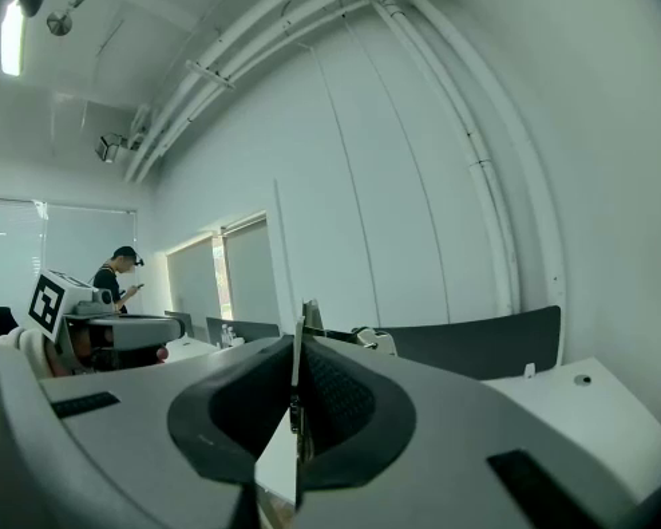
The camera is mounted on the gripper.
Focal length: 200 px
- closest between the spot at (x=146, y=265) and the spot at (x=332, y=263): spot at (x=332, y=263)
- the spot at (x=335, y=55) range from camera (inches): 41
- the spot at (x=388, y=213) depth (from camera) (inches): 42
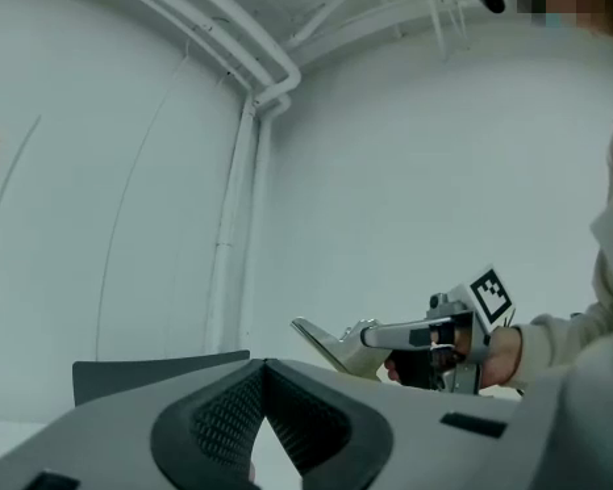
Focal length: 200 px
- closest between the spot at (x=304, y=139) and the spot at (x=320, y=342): spot at (x=320, y=342)
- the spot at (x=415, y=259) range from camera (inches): 48
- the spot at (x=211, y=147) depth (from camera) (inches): 51
